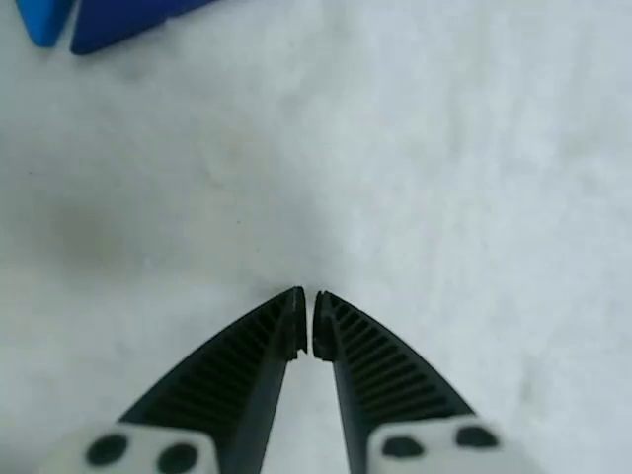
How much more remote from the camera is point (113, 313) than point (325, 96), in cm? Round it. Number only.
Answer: 2
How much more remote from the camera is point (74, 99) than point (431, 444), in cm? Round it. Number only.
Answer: 4
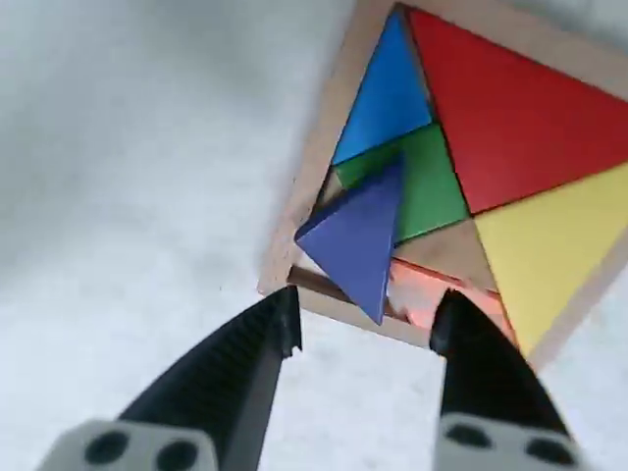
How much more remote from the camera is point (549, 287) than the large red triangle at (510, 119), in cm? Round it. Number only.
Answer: 3
